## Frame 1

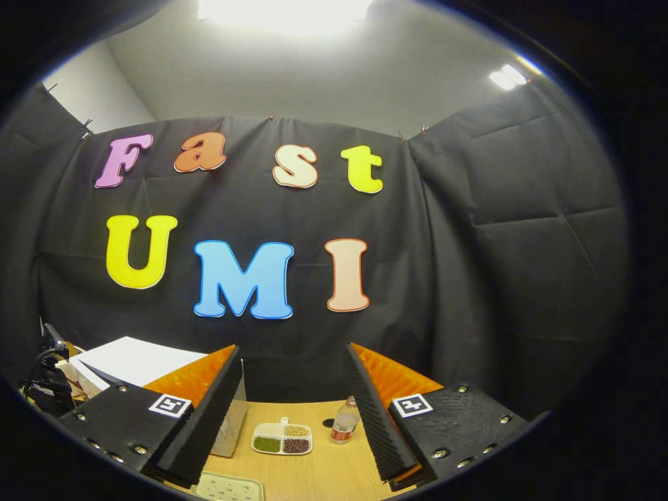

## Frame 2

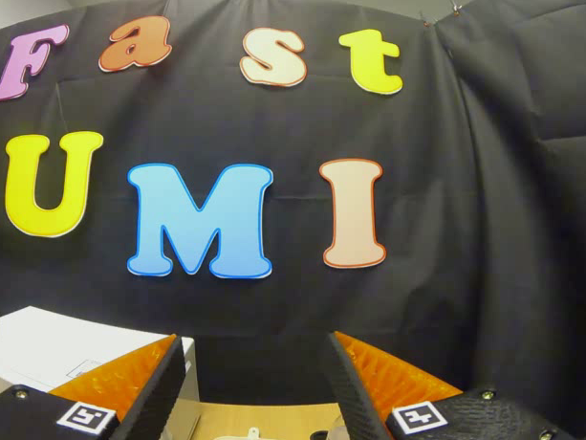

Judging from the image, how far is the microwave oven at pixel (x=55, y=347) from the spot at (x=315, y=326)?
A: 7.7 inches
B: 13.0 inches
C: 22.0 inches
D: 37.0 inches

C

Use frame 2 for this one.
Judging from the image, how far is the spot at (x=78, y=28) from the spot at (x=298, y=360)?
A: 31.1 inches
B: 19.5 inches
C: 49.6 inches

C

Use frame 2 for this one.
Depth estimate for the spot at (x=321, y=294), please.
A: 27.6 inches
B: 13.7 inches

A

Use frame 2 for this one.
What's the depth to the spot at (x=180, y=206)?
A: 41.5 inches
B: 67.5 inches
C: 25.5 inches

C

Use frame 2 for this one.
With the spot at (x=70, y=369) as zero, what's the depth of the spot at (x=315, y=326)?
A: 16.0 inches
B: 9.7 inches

A

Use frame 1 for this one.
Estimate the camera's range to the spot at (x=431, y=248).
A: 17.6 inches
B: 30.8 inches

B

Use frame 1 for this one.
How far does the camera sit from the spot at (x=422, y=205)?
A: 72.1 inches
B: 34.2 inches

B

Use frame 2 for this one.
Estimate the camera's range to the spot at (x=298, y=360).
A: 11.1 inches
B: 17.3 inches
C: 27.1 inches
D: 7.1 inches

C

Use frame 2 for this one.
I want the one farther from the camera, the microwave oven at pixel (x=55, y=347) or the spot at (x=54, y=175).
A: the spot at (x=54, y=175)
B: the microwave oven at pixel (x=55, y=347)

A

